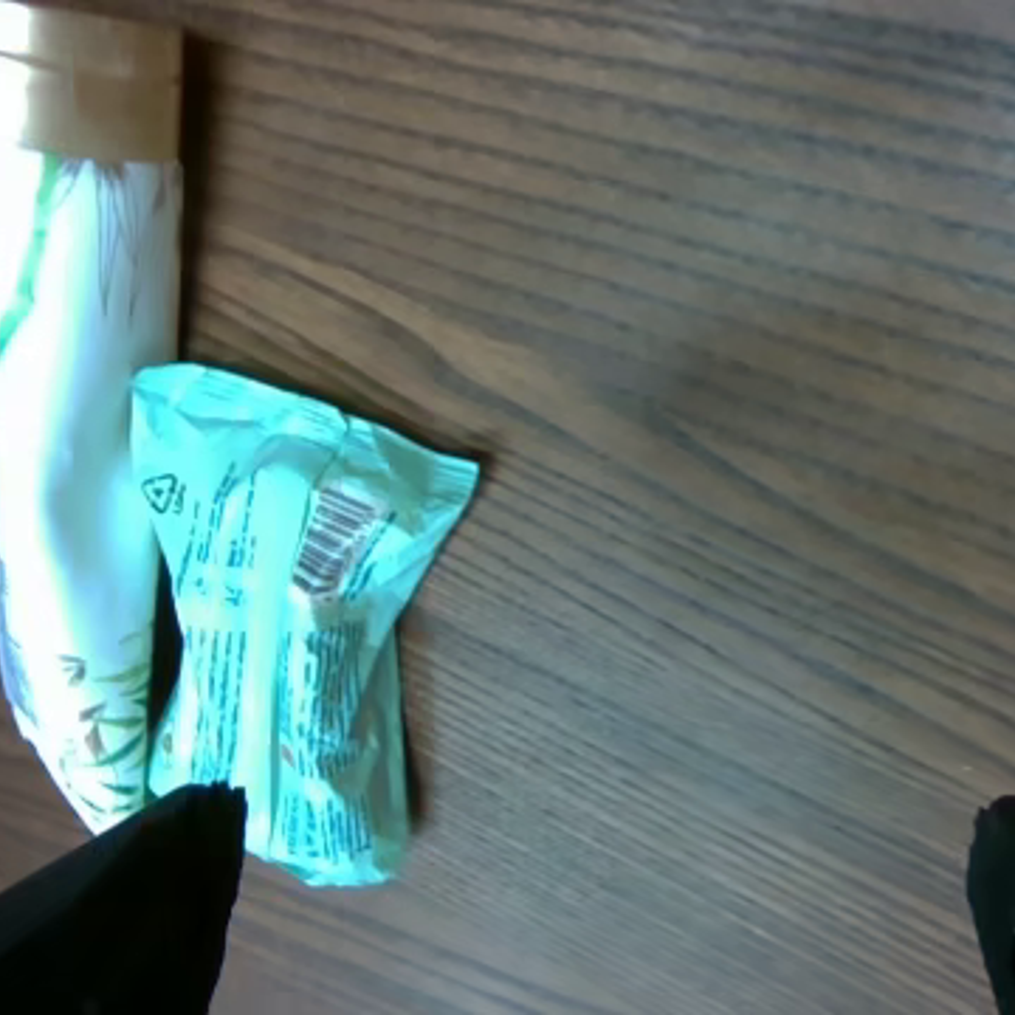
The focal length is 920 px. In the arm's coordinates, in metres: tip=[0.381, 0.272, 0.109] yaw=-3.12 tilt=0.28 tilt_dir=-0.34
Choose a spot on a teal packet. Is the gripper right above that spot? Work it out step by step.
Teal packet: at (305, 503)
Going straight down, the gripper lands at: (744, 500)
Offset right in the picture ≈ -0.093 m
Offset up in the picture ≈ -0.002 m
Picture right, in the arm's axes = (cos(yaw), sin(yaw)) = (cos(-3.12), sin(-3.12)) = (-1.000, -0.022)
Picture up, in the arm's axes = (-sin(yaw), cos(yaw)) = (0.022, -1.000)
Move = offset right × picture right + offset up × picture up = -0.093 × (-1.000, -0.022) + (-0.002) × (0.022, -1.000) = (0.093, 0.004) m
New position = tip + move = (0.381, 0.272) + (0.093, 0.004) = (0.474, 0.276) m
Distance to move = √(0.093² + 0.004²) = 0.093 m
Lined up (within 0.02 m)? 0.093 ≥ 0.02, so no
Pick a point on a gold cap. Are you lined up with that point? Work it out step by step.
Gold cap: at (46, 80)
Going straight down, the gripper lands at: (744, 500)
Offset right in the picture ≈ -0.129 m
Offset up in the picture ≈ 0.083 m
Picture right, in the arm's axes = (cos(yaw), sin(yaw)) = (cos(-3.12), sin(-3.12)) = (-1.000, -0.022)
Picture up, in the arm's axes = (-sin(yaw), cos(yaw)) = (0.022, -1.000)
Move = offset right × picture right + offset up × picture up = -0.129 × (-1.000, -0.022) + 0.083 × (0.022, -1.000) = (0.131, -0.080) m
New position = tip + move = (0.381, 0.272) + (0.131, -0.080) = (0.512, 0.192) m
Distance to move = √(0.131² + (-0.080)²) = 0.153 m
Lined up (within 0.02 m)? 0.153 ≥ 0.02, so no
